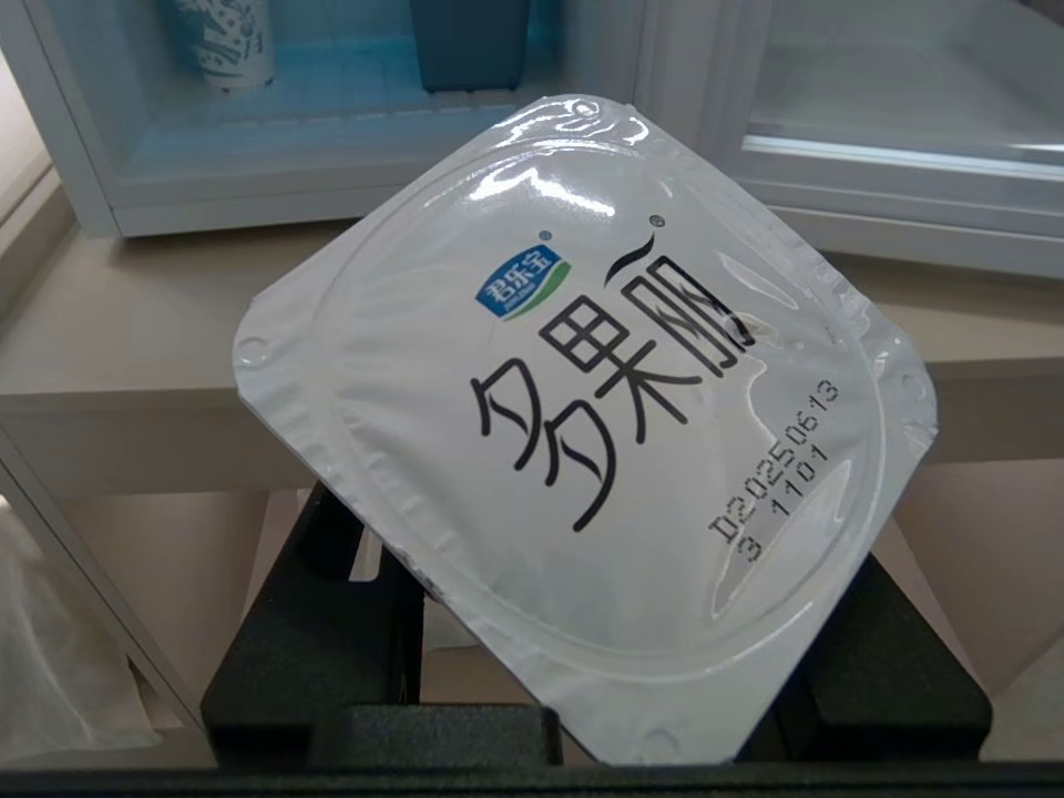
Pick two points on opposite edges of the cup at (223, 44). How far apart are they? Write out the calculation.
Actual size: about 5.6 cm
Endpoints: (191, 44), (272, 44)
Size in the image = 272 - 191 = 81 px
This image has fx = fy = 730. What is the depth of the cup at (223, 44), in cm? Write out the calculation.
Distance from the camera = focal length * actual size / size in the image = 730 * 5.6 / 81 = 50.5 cm
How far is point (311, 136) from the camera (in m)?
0.478
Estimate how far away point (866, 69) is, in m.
0.688
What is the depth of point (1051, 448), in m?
0.468
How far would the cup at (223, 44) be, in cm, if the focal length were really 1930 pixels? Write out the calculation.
Distance from the camera = focal length * actual size / size in the image = 1930 * 5.6 / 81 = 133.4 cm
